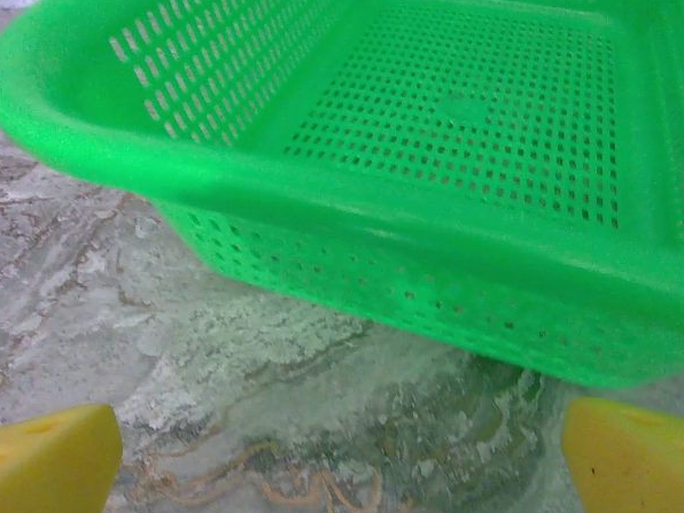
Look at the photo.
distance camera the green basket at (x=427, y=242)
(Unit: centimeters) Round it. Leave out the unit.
8
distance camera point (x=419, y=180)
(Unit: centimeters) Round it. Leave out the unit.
22
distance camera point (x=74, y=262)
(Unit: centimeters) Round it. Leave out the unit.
20
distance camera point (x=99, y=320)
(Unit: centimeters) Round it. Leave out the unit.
18
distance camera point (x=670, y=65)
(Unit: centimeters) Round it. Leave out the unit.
24
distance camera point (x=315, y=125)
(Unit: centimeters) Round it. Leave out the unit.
25
